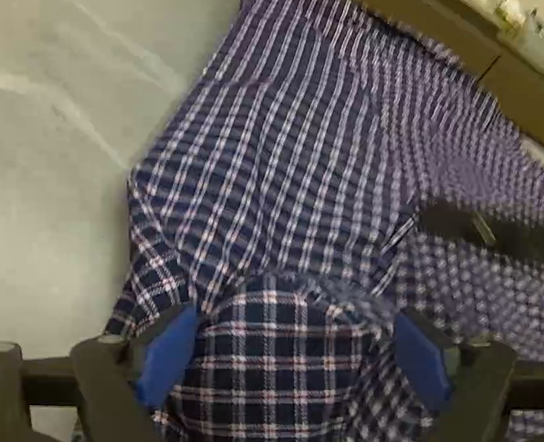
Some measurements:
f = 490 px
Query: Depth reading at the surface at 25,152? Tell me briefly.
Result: 264 mm from the camera.
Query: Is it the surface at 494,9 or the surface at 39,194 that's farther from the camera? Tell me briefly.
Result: The surface at 494,9.
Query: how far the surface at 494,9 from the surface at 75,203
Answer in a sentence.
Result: I'd say 1935 mm.
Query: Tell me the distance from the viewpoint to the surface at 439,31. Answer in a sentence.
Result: I'd estimate 1551 mm.
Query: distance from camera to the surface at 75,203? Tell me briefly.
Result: 263 mm from the camera.
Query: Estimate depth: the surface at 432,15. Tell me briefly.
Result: Estimated at 1517 mm.
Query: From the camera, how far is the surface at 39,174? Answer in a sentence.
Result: That's 261 mm.
